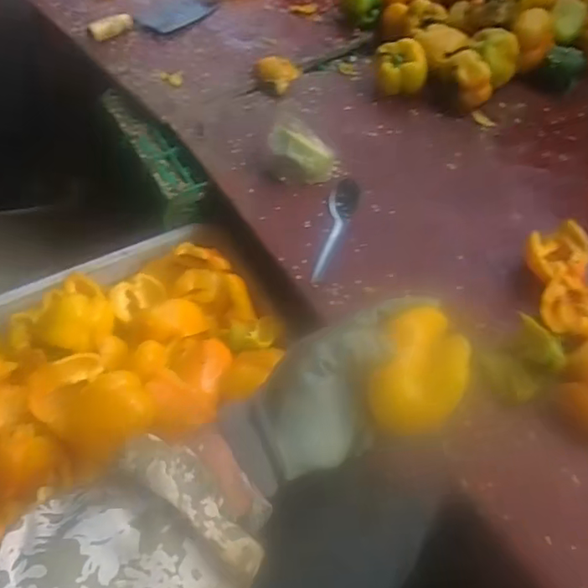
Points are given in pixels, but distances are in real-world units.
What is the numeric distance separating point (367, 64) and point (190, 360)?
2.094ft

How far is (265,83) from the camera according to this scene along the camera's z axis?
902 mm

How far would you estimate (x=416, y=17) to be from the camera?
93.2cm

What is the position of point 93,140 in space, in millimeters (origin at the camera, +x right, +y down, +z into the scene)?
(-444, -340, 1212)

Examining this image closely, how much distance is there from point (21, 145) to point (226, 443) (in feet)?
3.643

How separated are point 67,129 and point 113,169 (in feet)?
0.408

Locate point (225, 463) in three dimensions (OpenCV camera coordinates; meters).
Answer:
(-0.041, 0.102, 0.328)

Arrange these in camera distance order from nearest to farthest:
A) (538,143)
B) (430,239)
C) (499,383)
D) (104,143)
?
(499,383) → (430,239) → (538,143) → (104,143)

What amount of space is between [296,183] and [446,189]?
8.23 inches

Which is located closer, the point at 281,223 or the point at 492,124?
the point at 281,223

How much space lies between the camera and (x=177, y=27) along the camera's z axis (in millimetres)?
1029

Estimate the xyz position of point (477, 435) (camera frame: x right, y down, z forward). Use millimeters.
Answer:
(184, 141, 548)

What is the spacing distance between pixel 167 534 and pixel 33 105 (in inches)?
44.44

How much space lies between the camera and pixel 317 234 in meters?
0.714

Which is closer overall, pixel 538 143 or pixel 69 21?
pixel 538 143

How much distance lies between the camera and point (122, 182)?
4.096 ft

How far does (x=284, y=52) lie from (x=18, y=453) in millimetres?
795

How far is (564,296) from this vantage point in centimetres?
62.1

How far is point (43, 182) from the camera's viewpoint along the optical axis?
1240 millimetres

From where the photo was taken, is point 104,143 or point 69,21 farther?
point 104,143

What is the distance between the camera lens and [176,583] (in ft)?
0.954

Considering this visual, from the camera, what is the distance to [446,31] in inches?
34.75

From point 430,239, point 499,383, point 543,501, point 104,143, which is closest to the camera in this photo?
point 543,501
